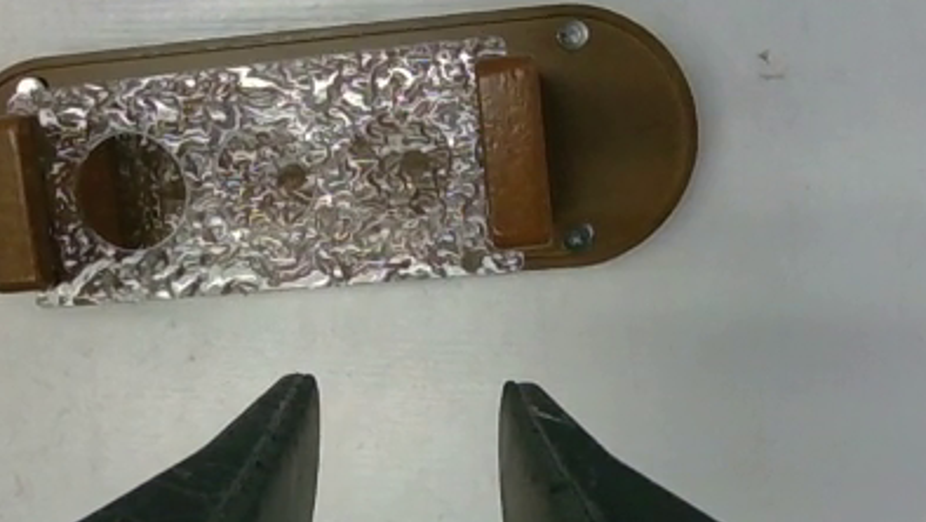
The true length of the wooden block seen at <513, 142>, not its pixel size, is 5.7 cm.
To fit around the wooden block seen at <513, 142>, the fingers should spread 1.8 cm.
